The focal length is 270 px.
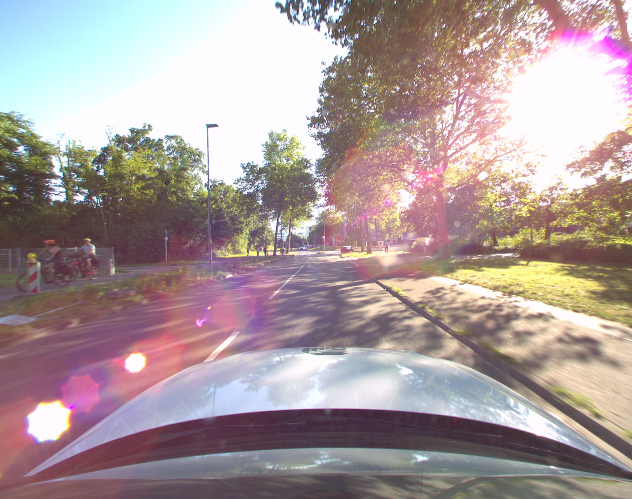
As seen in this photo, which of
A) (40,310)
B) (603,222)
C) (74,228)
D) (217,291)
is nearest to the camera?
(40,310)

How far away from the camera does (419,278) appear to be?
455 inches

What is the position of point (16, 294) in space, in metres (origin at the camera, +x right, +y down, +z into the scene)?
(-9.80, 1.44, 9.08)

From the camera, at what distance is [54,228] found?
2431 cm

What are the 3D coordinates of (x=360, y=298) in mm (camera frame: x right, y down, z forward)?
(1281, 1371, 7770)

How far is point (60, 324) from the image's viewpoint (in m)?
5.58

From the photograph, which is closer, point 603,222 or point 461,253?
point 603,222

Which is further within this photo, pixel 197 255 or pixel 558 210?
pixel 197 255

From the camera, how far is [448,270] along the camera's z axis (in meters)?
13.2

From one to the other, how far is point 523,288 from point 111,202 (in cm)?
3581

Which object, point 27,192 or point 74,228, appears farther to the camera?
point 27,192

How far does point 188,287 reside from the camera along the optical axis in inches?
419

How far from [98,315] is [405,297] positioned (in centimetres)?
769

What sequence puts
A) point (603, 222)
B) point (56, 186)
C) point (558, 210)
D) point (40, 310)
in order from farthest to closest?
point (56, 186)
point (558, 210)
point (603, 222)
point (40, 310)

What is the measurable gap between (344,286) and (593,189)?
17.3 meters

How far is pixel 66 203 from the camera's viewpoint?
100 ft

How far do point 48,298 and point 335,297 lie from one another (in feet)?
23.5

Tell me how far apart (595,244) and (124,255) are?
119ft

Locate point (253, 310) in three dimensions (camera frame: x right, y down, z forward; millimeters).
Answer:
(-1487, 1419, 6503)

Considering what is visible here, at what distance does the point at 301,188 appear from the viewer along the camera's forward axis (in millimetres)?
34917

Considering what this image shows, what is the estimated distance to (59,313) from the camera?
5.97 m

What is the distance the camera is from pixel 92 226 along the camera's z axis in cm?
3037

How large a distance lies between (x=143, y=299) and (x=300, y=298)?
460cm
